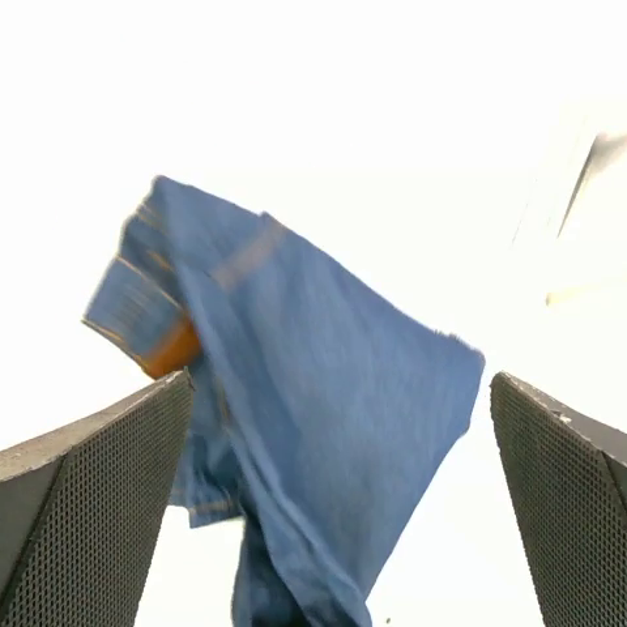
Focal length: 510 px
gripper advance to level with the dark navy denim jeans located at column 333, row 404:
8.8 centimeters
